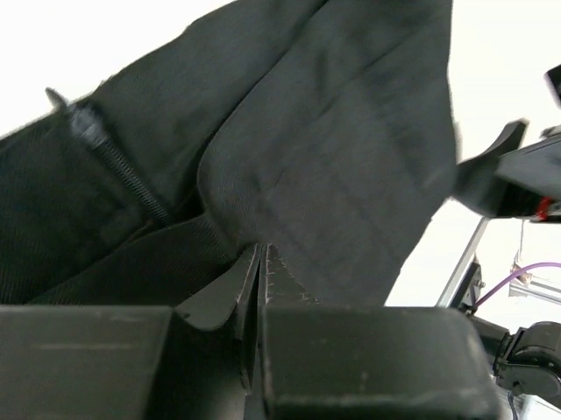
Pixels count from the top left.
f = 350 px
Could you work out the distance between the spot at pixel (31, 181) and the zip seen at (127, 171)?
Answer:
~0.026 m
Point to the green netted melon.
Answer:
green netted melon not visible
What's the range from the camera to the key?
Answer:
not in the image
